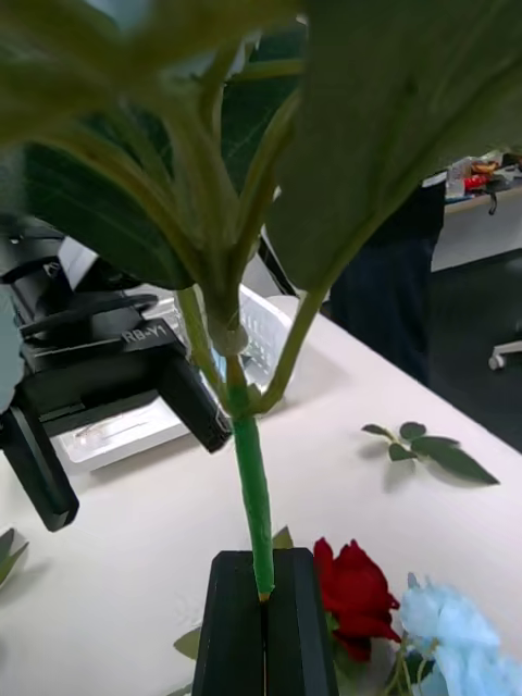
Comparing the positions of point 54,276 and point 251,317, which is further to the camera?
point 251,317

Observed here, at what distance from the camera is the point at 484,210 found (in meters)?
2.745

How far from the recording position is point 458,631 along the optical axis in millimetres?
275

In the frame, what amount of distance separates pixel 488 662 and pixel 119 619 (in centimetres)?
31.0

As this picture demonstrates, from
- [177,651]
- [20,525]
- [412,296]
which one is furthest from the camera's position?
[412,296]

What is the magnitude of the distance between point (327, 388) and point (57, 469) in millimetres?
519

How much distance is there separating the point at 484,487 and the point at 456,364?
1614mm

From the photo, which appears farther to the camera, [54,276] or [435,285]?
[435,285]

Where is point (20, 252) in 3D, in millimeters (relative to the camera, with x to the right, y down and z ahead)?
(-145, -60, 262)

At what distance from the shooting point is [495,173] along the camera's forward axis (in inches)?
77.56

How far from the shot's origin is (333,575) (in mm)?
335

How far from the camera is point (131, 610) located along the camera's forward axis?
0.402 m

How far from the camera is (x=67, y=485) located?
193 millimetres

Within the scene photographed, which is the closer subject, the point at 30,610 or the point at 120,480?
the point at 30,610

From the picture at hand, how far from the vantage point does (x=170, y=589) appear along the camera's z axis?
415mm

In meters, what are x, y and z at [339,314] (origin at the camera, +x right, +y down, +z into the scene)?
(0.213, -0.088, 1.082)

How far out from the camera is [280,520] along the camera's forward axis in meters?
0.471

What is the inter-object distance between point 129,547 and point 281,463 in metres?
0.201

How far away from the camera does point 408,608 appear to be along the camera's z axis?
0.303 meters

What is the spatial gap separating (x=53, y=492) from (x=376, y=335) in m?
0.938

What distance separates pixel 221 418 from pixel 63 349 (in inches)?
3.90

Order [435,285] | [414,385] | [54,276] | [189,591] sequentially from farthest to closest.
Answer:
[435,285] > [414,385] > [189,591] > [54,276]

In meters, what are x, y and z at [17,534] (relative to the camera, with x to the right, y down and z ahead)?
(-0.281, 0.219, 0.500)
